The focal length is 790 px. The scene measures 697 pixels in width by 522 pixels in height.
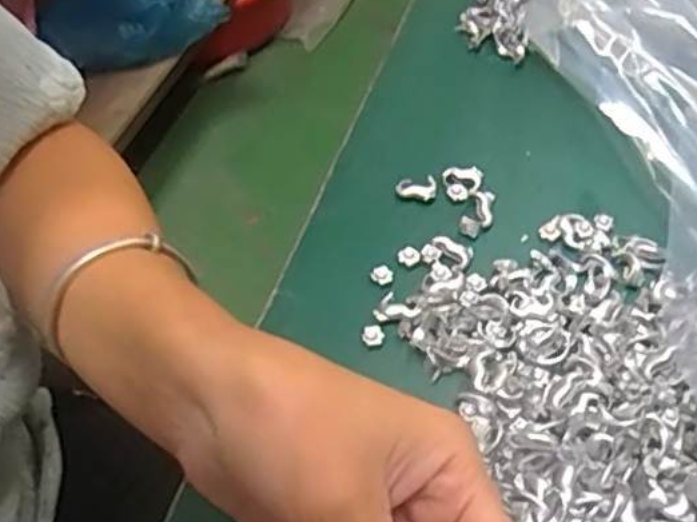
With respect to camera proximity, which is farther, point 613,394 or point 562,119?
point 562,119

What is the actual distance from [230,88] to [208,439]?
54.89 inches

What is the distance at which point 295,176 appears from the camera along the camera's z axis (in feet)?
5.08

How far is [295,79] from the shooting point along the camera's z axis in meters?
1.56

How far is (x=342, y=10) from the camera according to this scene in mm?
1689

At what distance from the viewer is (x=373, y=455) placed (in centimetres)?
22.0

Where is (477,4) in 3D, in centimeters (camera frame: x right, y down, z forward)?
(7.9, -15.8, 47.9)

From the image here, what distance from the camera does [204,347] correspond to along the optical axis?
236 millimetres

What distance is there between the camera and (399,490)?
0.23 m

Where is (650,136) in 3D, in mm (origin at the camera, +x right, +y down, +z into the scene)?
(140, -58, 355)

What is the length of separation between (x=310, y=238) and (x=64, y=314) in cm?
12.3

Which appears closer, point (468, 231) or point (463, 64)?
point (468, 231)

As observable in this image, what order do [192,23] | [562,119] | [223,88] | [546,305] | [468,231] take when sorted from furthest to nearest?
[223,88]
[192,23]
[562,119]
[468,231]
[546,305]

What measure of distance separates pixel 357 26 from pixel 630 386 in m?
1.44

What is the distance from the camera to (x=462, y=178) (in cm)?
39.5

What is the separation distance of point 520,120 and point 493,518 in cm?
25.3

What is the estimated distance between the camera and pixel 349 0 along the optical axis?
174.1cm

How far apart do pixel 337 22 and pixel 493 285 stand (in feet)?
4.67

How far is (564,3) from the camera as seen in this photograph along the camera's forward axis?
0.38 metres

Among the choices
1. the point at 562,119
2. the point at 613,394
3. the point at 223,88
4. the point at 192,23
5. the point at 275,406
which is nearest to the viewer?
the point at 275,406

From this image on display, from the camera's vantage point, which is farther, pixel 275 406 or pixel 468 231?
pixel 468 231

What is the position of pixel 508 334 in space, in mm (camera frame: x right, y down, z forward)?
(69, 32, 338)

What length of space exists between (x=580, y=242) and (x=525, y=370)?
77mm
